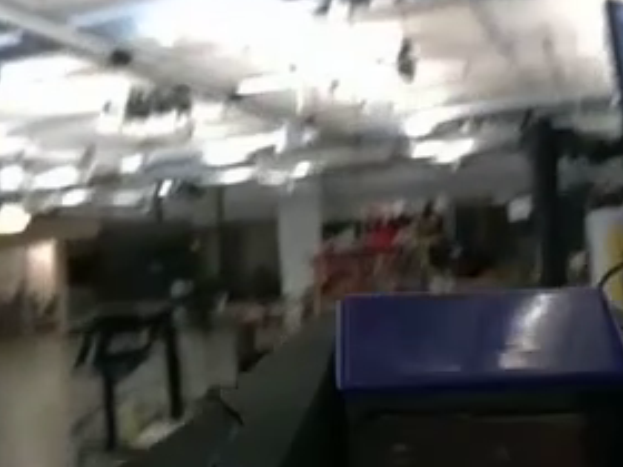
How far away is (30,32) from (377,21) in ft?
6.80

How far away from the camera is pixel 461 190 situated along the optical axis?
17.626ft

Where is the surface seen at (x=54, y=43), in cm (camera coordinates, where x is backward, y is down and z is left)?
(-429.9, -109.4, 145.3)

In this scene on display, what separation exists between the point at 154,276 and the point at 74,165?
2.04 meters

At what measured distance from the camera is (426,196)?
17.725ft

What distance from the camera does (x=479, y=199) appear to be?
5.36 meters

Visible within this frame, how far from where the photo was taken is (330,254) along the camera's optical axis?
5.43m

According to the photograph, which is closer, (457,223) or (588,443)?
(588,443)

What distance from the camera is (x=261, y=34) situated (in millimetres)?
4641

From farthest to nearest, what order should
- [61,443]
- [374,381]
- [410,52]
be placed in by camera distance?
[410,52] > [61,443] > [374,381]

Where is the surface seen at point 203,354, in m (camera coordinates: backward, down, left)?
(-5.301, 0.859, 0.745)

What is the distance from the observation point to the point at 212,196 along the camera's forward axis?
18.222 ft

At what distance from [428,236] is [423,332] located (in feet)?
17.60

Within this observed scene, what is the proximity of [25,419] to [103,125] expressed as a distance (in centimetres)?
216.2

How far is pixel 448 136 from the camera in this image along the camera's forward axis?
17.745 ft

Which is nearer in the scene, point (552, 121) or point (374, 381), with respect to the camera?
point (374, 381)

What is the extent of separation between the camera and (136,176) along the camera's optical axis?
562.3cm

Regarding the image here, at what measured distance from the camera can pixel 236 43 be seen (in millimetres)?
4728

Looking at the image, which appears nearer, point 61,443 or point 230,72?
point 61,443

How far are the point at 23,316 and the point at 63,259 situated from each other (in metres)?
0.51

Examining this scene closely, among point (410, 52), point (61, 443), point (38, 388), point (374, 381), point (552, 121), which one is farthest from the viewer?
point (38, 388)

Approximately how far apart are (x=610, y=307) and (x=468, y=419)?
2.3 cm

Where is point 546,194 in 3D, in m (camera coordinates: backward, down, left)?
(-1.206, -0.067, -0.407)
